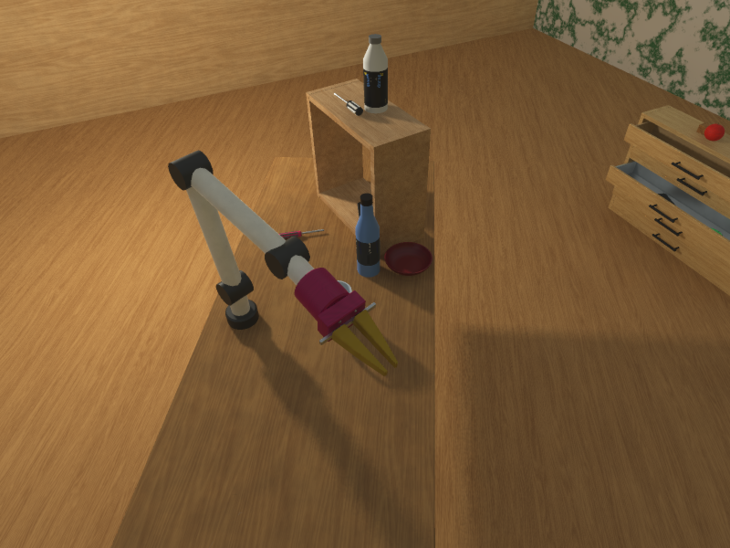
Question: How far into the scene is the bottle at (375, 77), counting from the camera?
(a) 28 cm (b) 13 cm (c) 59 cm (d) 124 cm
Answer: (d)

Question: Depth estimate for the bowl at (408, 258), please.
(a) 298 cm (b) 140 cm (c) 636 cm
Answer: (b)

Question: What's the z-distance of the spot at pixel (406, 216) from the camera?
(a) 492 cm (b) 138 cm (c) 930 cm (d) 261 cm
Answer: (b)

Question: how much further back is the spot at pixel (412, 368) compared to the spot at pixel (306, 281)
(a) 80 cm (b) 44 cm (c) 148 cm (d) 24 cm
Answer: (d)

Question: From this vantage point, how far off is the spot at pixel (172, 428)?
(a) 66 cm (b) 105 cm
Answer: (b)

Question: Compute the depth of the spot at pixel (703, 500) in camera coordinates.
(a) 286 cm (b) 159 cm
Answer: (b)

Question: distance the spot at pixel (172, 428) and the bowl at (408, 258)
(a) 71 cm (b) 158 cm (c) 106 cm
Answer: (a)

